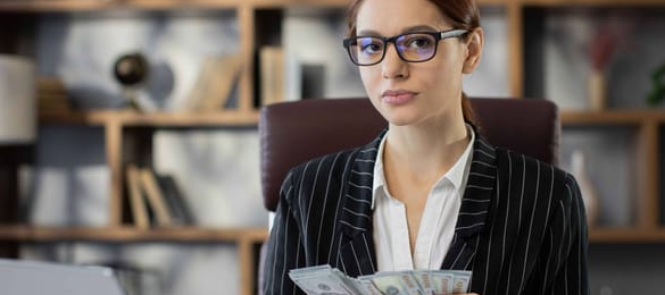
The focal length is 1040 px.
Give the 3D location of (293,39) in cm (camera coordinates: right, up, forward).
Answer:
(-14, 40, 386)

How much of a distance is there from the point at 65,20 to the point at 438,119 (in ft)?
8.86

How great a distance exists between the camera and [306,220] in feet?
5.43

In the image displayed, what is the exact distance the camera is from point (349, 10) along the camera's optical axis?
163cm

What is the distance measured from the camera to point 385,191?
1624mm

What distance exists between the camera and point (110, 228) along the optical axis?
12.0ft

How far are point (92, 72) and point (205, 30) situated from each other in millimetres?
461

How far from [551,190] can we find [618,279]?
7.61 ft

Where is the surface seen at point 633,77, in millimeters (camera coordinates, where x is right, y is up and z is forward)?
(1100, 255, 3795)

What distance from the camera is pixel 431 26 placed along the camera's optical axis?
152 centimetres

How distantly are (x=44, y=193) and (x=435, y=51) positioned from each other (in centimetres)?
277

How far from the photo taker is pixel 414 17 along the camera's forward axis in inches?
59.5

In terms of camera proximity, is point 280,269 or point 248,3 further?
point 248,3

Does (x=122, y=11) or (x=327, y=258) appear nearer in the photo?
(x=327, y=258)

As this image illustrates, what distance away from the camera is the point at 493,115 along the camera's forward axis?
1.83 metres

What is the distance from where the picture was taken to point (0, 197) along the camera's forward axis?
3870mm

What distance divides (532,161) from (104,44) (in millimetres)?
2592

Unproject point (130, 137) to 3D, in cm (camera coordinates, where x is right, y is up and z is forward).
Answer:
(-74, 4, 379)

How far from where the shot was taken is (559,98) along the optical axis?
3813 mm

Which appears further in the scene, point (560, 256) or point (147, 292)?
point (147, 292)

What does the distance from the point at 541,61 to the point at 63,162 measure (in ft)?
6.03
